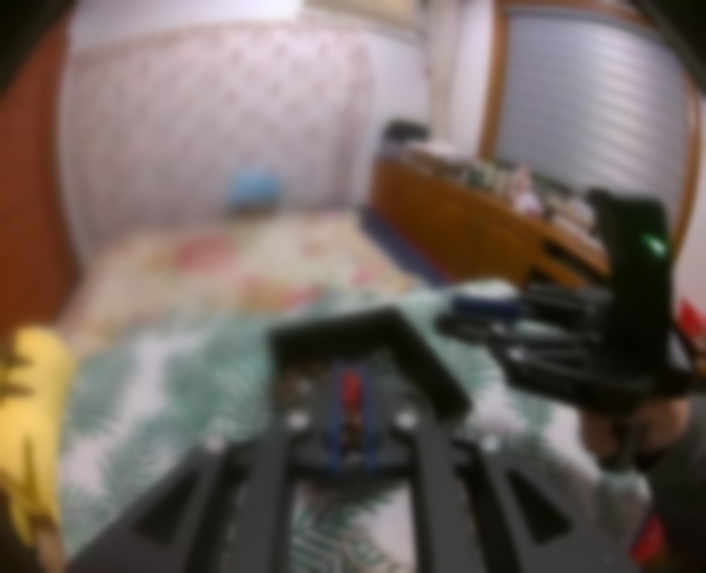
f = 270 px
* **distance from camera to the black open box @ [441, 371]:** 0.21 m
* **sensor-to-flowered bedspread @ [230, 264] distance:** 0.92 m
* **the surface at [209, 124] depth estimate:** 1.35 m
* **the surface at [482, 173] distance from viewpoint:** 1.54 m
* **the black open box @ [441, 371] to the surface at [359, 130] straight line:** 2.13 m
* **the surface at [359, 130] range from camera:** 1.83 m
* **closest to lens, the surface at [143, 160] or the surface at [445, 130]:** the surface at [143, 160]
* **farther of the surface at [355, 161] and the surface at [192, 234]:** the surface at [355, 161]
